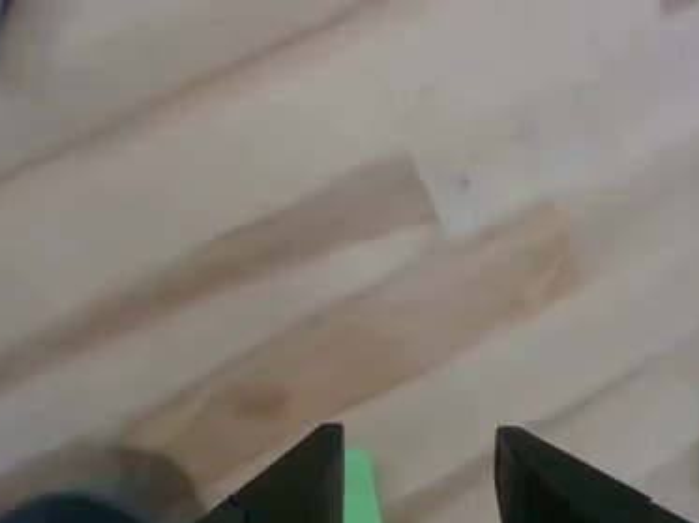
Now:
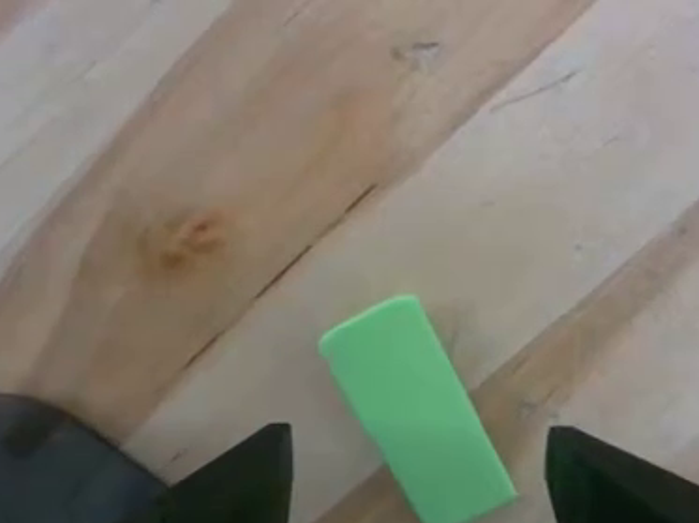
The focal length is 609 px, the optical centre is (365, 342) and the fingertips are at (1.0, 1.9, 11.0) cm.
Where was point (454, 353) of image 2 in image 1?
[378, 487]
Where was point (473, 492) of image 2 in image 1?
out of view
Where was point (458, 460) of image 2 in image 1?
out of view
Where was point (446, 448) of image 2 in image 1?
out of view
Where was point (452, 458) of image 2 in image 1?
out of view
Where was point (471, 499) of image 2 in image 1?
out of view
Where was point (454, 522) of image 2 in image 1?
out of view
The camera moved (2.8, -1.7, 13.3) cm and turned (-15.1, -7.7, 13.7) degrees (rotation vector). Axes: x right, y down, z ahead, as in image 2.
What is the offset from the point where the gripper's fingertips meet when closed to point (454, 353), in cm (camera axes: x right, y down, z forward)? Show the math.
In image 1: (378, 487)
Lens distortion: small
With the camera's turn undone = (378, 487) rotated by (15.1, 7.7, -13.7) degrees = (474, 309)
Parallax in y = 309 - 353 = -44 px
Pixels from centre = 309 - 342 = -33 px
Depth = (focal length * move down - pixels from centre * move ahead) / parallax = (609 * (-1.7) - (-33) * 13.3) / (-44) = (-1035.3 - (-438.9)) / (-44) = -596.4 / (-44) = 13.6 cm
Right of the camera = (x - centre x) * depth / focal length = (454 - 365) * 13.6 / 609 = 2.0 cm
Down from the camera = (y - centre y) * depth / focal length = (353 - 342) * 13.6 / 609 = 0.2 cm
From the fingertips = (right, down, depth) - fingertips = (2.0, 0.2, 13.6) - (1.0, 1.9, 11.0) = (1.0, -1.7, 2.6) cm
Is that point where the fingertips would close? no
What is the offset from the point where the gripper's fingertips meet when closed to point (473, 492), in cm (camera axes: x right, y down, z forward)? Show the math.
In image 1: out of view, so can't triangulate
Depth by eye: about 13.8 cm
Right of the camera = (x - centre x) * depth / focal length = (473 - 365) * 13.8 / 609 = 2.4 cm
Down from the camera = (y - centre y) * depth / focal length = (492 - 342) * 13.8 / 609 = 3.4 cm
From the fingertips = (right, down, depth) - fingertips = (2.4, 3.4, 13.8) - (1.0, 1.9, 11.0) = (1.4, 1.5, 2.8) cm
Is that point where the fingertips would close? no
